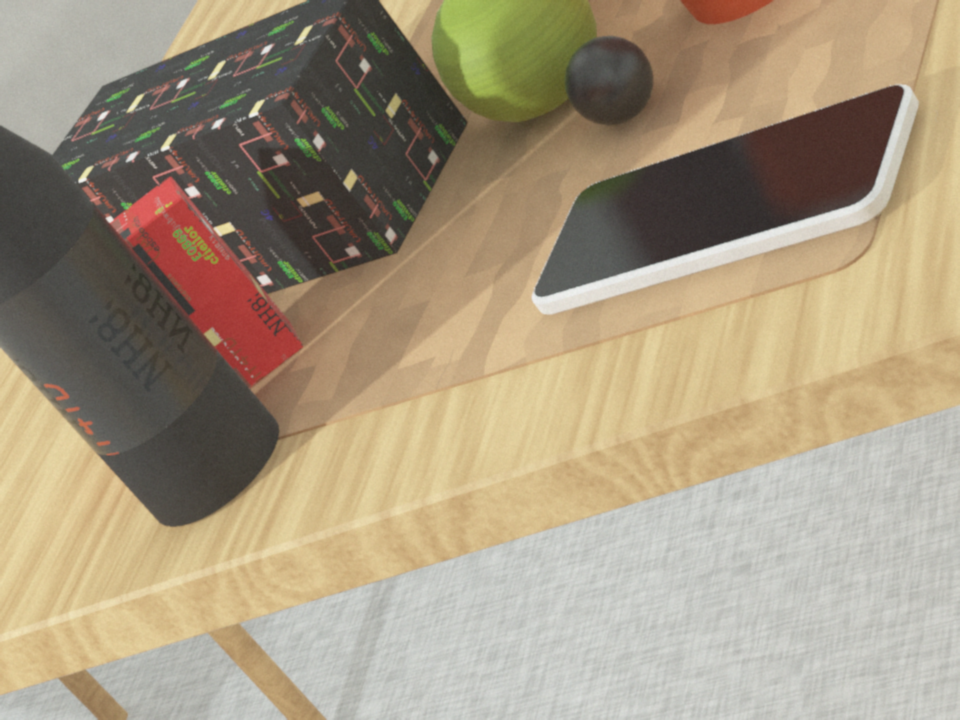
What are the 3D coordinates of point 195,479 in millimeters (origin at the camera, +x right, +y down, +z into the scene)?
(-106, 44, 850)

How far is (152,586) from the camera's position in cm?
84.6

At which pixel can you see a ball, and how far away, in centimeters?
(609,80), 88.0 centimeters

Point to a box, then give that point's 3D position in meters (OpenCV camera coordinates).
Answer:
(279, 138), at (-0.080, -0.088, 0.910)

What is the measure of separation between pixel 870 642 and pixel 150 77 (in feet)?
3.474

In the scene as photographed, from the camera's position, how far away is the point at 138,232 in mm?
882

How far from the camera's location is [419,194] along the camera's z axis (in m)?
0.953

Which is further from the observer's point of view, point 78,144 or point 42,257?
point 78,144

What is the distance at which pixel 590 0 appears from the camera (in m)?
1.015

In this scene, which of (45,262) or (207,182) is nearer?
(45,262)

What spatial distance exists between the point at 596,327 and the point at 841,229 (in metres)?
0.097

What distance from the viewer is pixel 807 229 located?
0.752 meters

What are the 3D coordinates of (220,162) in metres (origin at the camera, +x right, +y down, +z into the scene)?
(-0.106, -0.081, 0.931)

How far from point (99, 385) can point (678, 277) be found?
8.40 inches

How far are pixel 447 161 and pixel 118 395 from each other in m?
0.211

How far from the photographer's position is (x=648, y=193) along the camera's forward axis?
0.829 m

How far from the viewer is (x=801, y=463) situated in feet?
7.006

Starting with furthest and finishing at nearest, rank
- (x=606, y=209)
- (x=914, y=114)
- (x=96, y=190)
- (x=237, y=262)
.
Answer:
(x=96, y=190), (x=237, y=262), (x=606, y=209), (x=914, y=114)

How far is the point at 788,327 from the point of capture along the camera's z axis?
28.67 inches
